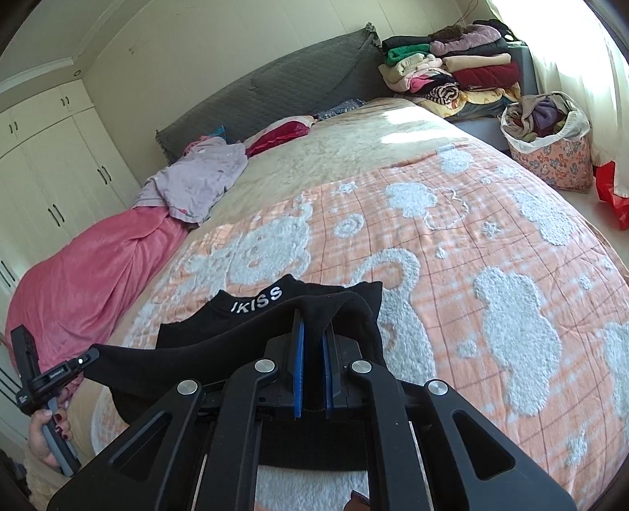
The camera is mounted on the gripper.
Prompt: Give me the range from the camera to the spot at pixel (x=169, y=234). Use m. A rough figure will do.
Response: 0.79 m

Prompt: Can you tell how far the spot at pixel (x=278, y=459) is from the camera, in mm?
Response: 177 mm

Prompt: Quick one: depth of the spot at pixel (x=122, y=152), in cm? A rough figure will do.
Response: 205 cm

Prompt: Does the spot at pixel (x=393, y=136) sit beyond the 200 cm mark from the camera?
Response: no

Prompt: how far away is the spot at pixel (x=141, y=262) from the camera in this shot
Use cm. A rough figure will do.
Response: 68 cm

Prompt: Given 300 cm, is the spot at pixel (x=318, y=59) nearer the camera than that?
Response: yes

